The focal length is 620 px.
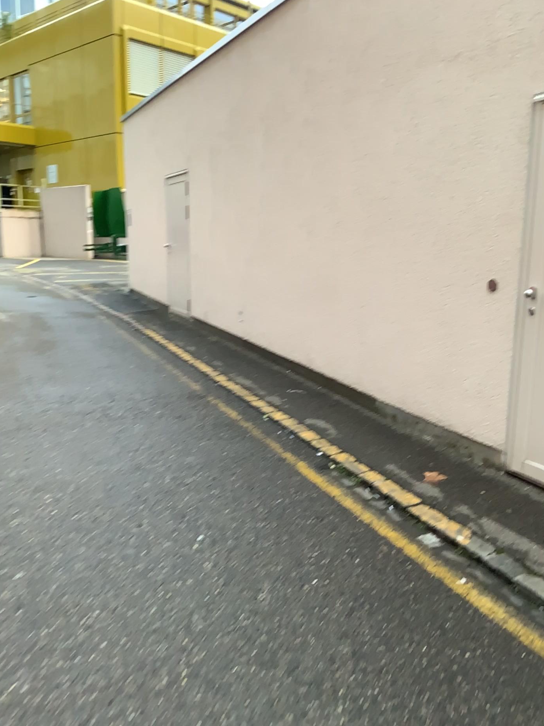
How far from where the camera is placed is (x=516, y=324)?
11.5ft

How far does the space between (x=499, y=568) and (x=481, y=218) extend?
1.99 meters

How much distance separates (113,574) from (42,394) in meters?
2.70

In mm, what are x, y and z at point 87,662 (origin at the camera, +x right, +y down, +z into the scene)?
(-614, 994, 2087)

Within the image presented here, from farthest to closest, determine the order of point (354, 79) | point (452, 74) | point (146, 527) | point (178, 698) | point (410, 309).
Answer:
1. point (354, 79)
2. point (410, 309)
3. point (452, 74)
4. point (146, 527)
5. point (178, 698)

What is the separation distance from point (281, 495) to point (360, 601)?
105 cm

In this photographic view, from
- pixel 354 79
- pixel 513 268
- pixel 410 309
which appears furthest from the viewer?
pixel 354 79

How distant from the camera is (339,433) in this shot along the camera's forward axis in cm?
447

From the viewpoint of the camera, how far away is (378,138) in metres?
4.55

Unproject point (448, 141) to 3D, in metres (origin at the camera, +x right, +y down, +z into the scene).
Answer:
(1.11, -1.38, 3.89)

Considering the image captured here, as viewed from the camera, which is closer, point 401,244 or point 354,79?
point 401,244

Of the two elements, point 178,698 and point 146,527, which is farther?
point 146,527

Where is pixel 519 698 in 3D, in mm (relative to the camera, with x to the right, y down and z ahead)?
(806, 1091, 2051)

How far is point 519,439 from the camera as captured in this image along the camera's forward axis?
3.60 meters

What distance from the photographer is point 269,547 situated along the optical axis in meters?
2.92

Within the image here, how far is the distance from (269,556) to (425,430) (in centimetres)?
193

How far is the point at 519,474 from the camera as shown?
3601mm

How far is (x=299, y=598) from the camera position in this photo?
2534mm

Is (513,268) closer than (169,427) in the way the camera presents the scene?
Yes

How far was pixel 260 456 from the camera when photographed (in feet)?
13.3

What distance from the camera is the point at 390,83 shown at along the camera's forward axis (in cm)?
440

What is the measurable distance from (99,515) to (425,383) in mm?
2323

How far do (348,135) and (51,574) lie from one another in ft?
12.5
